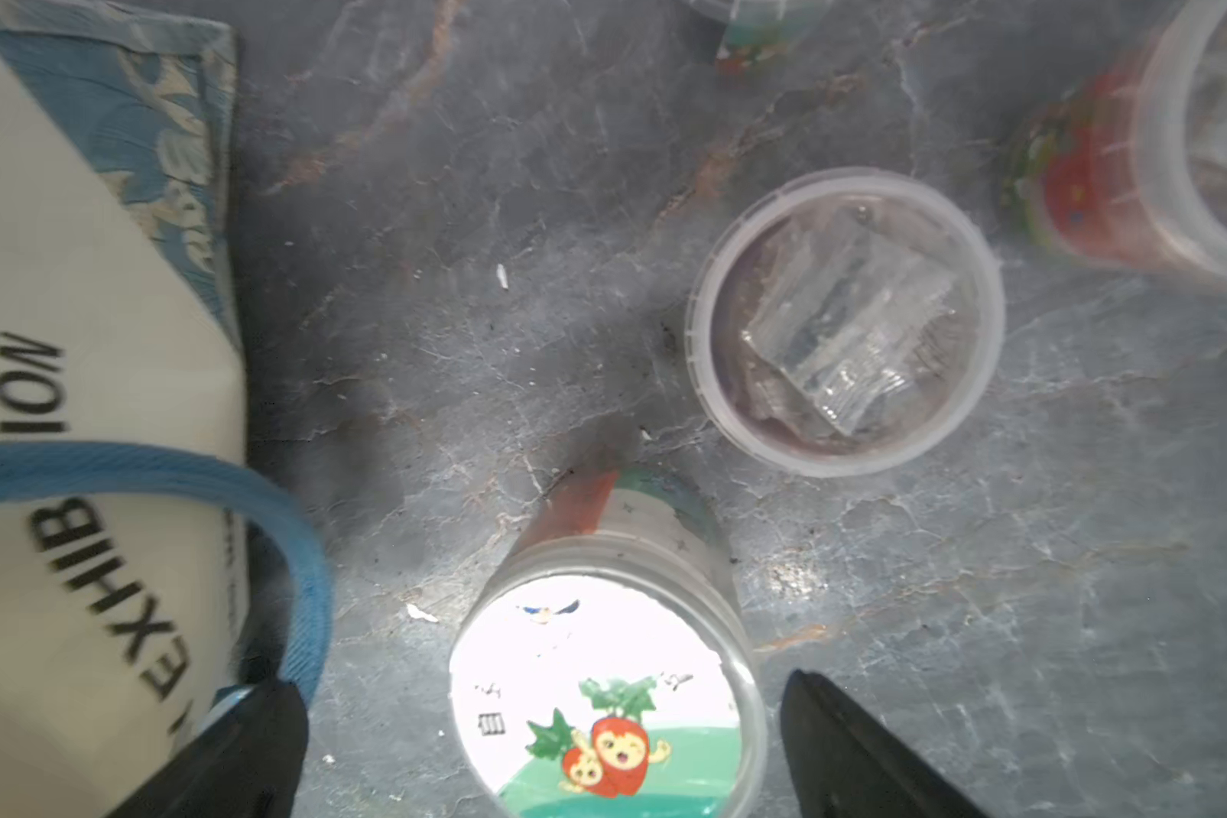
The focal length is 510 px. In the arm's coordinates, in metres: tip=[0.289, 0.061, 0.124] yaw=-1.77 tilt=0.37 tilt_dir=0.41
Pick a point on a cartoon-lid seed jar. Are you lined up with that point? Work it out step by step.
Cartoon-lid seed jar: at (607, 715)
Spot straight below the gripper: (574, 606)
Error right in the image: about 0.008 m
Error up in the image: about -0.027 m
Image right, in the arm's axes = (cos(yaw), sin(yaw)) = (cos(-1.77), sin(-1.77)) = (-0.198, -0.980)
Image up, in the arm's axes = (-sin(yaw), cos(yaw)) = (0.980, -0.198)
Move = error right * image right + error up * image up = 0.008 * (-0.198, -0.980) + (-0.027) * (0.980, -0.198) = (-0.028, -0.002) m
Target = tip + move = (0.289, 0.061) + (-0.028, -0.002) = (0.261, 0.059) m
Length of the move = sqrt((-0.028)^2 + (-0.002)^2) = 0.028 m
Lined up (within 0.02 m)? 0.028 >= 0.02, so no
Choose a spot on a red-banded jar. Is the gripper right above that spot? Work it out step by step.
Red-banded jar: at (1134, 150)
Spot straight below the gripper: (574, 606)
Error right in the image: about 0.114 m
Error up in the image: about 0.098 m
Image right, in the arm's axes = (cos(yaw), sin(yaw)) = (cos(-1.77), sin(-1.77)) = (-0.198, -0.980)
Image up, in the arm's axes = (-sin(yaw), cos(yaw)) = (0.980, -0.198)
Move = error right * image right + error up * image up = 0.114 * (-0.198, -0.980) + 0.098 * (0.980, -0.198) = (0.073, -0.131) m
Target = tip + move = (0.289, 0.061) + (0.073, -0.131) = (0.362, -0.070) m
Length of the move = sqrt(0.073^2 + (-0.131)^2) = 0.150 m
Lined up (within 0.02 m)? 0.150 >= 0.02, so no
